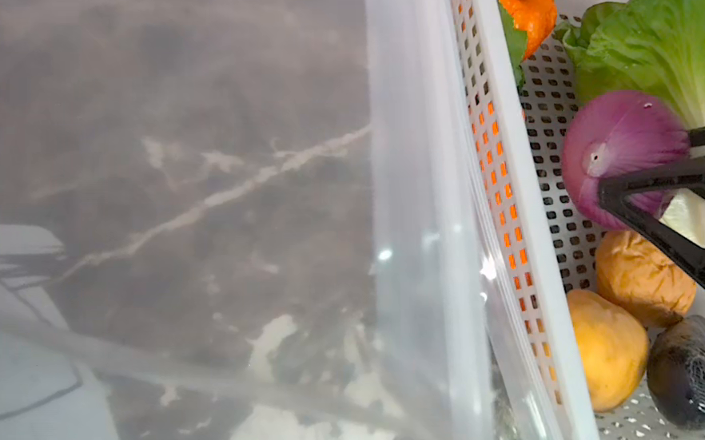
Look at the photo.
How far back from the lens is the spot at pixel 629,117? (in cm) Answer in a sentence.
The camera sees the spot at pixel 629,117 at a depth of 25.3 centimeters.
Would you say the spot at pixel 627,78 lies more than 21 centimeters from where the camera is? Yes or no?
Yes
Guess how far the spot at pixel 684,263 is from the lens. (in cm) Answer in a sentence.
From the lens, the spot at pixel 684,263 is about 23.2 centimeters away.
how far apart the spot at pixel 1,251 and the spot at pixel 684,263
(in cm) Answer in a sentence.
The direct distance between the spot at pixel 1,251 and the spot at pixel 684,263 works out to 29.4 centimeters.
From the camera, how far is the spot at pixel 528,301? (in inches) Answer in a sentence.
The camera is separated from the spot at pixel 528,301 by 9.3 inches.
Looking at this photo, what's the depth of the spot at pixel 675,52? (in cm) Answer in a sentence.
The z-distance from the camera to the spot at pixel 675,52 is 29.0 centimeters.
